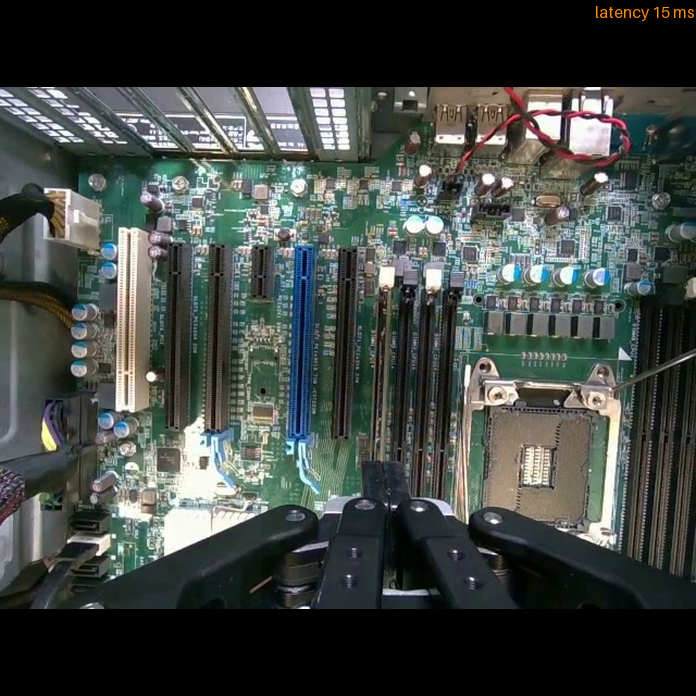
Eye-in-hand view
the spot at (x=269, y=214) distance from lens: 20.5 cm.
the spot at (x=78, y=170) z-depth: 20.7 cm.
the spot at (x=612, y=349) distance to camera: 20.2 cm.
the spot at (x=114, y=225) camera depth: 20.7 cm.
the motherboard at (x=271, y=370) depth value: 20.9 cm.
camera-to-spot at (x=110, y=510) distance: 21.5 cm.
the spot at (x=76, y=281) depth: 21.2 cm.
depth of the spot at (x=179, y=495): 21.4 cm.
